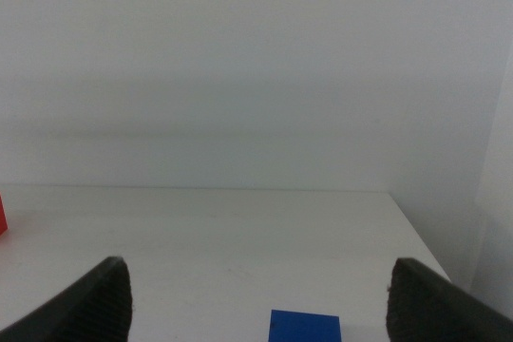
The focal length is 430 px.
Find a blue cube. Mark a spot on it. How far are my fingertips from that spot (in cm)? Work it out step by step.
Where the fingertips would meet: pixel (259, 289), depth ≈ 11.9 cm
Blue cube: pixel (294, 327), depth ≈ 32.6 cm
Ahead = object depth - fingertip depth = 32.6 - 11.9 = 20.7 cm
Right of the fingertips ≈ 4.0 cm
Down from the fingertips ≈ 8.5 cm
Total distance = sqrt(ahead^2 + right^2 + down^2) = sqrt(20.7^2 + 4.0^2 + 8.5^2) = 22.7 cm
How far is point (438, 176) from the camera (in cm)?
64.6
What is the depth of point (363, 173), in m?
0.650
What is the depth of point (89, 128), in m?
0.646
